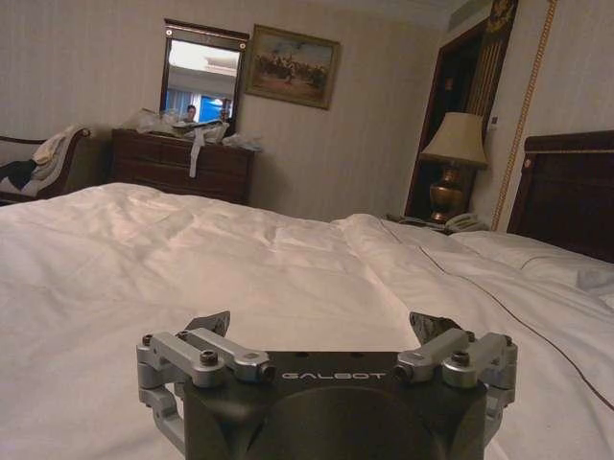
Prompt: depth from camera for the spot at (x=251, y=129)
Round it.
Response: 3.7 metres.

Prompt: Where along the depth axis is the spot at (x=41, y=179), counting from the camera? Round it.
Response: 2.9 metres.

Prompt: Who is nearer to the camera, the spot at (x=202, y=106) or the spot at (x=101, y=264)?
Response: The spot at (x=101, y=264).

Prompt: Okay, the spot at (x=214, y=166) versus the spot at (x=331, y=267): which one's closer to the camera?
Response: The spot at (x=331, y=267).

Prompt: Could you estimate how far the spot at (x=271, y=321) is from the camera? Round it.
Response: 0.6 metres.

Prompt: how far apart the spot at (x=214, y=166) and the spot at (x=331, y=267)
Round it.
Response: 2.5 metres.

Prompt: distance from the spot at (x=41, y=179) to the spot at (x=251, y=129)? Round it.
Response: 1.8 metres.

